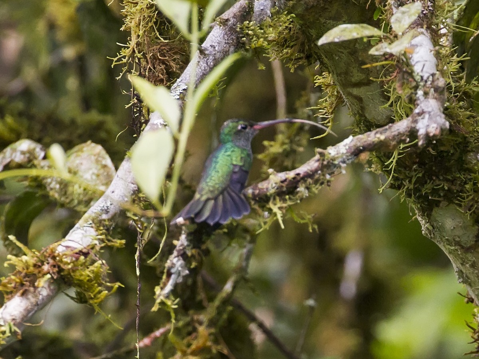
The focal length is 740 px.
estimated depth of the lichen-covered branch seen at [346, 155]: 29.8cm
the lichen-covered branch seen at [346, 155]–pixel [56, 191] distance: 19.6cm
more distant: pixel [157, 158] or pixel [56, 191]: pixel [56, 191]
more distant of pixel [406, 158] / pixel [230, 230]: pixel [230, 230]
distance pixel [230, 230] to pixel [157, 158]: 22.5cm
